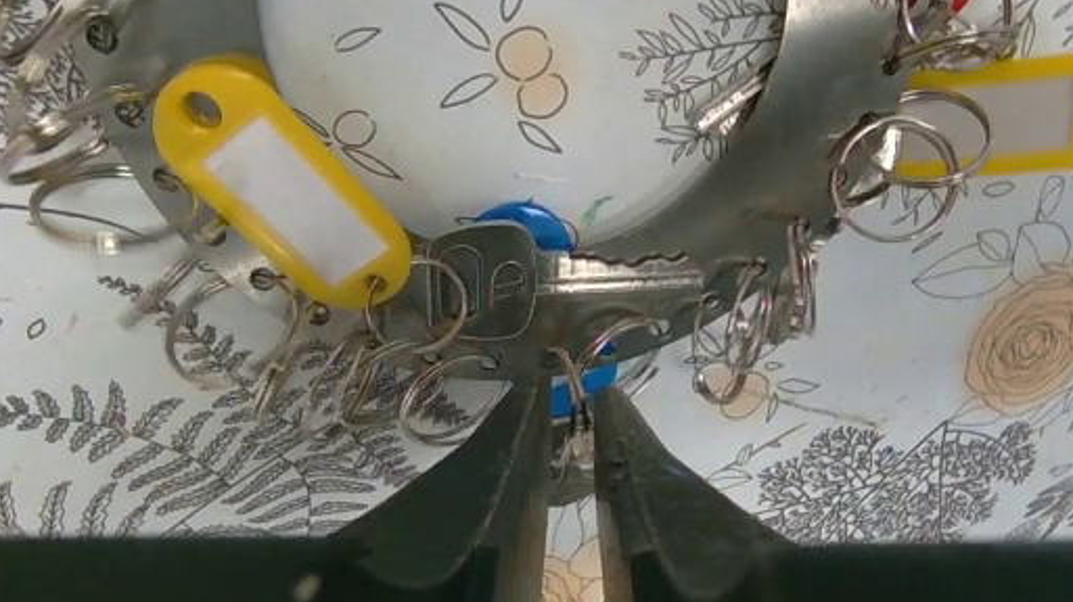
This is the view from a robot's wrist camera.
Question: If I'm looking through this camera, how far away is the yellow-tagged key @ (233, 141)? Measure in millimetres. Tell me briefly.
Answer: Depth: 129 mm.

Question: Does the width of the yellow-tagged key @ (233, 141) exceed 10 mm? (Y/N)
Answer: Y

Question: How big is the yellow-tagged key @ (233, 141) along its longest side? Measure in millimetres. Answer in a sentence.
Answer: I make the yellow-tagged key @ (233, 141) about 48 mm.

